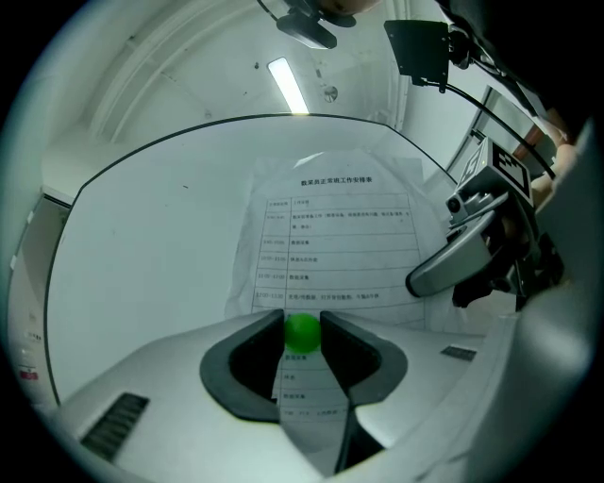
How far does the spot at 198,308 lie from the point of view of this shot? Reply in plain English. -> Roughly 0.108m.
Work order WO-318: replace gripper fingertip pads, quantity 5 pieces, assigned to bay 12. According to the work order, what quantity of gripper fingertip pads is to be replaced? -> The work order specifies 5 pieces.
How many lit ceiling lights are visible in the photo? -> There is one lit ceiling light.
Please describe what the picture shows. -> A wide-angle view shows a gripper with black fingertips around a small green ball-like object, in front of a white surface bearing a printed sheet with a table, while other mechanical equipment is visible on the right.
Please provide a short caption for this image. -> Gripper view of a printed schedule
